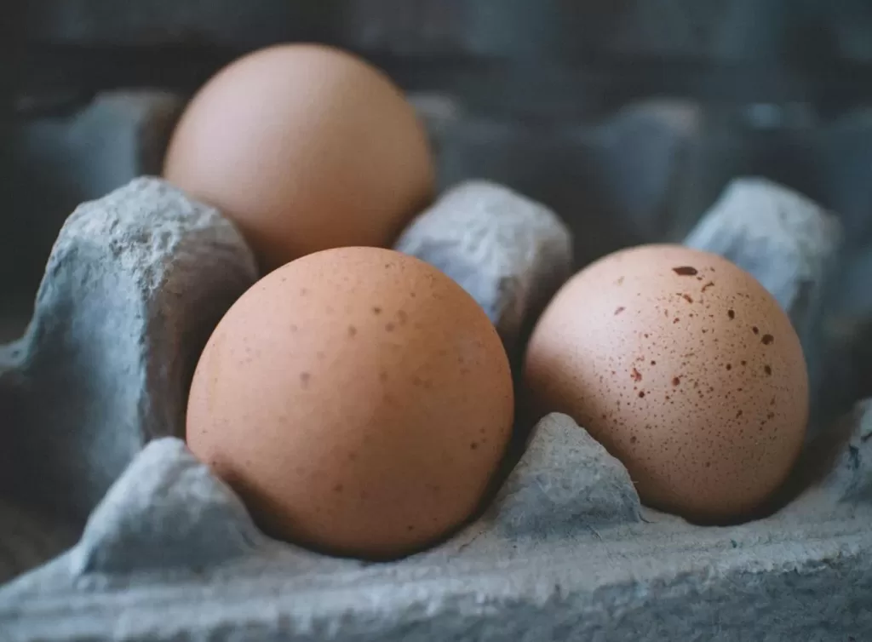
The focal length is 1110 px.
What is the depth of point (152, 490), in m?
0.147
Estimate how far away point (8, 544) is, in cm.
18.3
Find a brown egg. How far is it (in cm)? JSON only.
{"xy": [355, 402], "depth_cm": 14.9}
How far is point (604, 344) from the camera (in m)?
0.171
